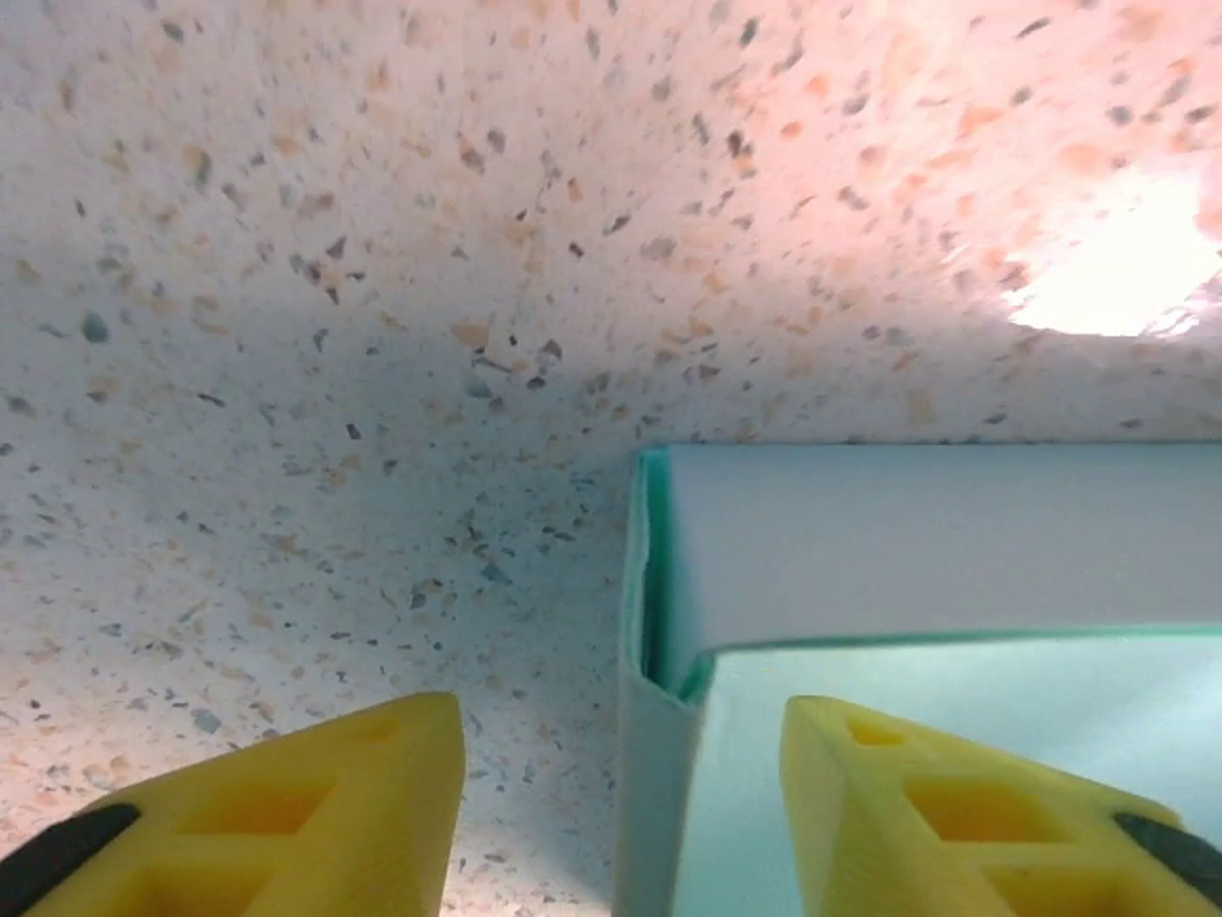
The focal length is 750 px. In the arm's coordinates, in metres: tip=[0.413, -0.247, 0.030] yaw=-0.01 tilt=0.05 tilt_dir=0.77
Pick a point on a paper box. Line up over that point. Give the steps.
Paper box: at (917, 554)
Spot straight below the gripper: (617, 640)
Gap right in the image ~ 0.029 m
Gap up in the image ~ 0.030 m
Image right, in the arm's axes = (cos(yaw), sin(yaw)) = (cos(-0.01), sin(-0.01)) = (1.000, -0.010)
Image up, in the arm's axes = (-sin(yaw), cos(yaw)) = (0.010, 1.000)
Move = gap right * image right + gap up * image up = 0.029 * (1.000, -0.010) + 0.030 * (0.010, 1.000) = (0.029, 0.030) m
Target = tip + move = (0.413, -0.247) + (0.029, 0.030) = (0.442, -0.217) m
Distance to move = sqrt(0.029**2 + 0.030**2) = 0.042 m
Lined up to begin with (within 0.02 m)? 0.042 >= 0.02, so no
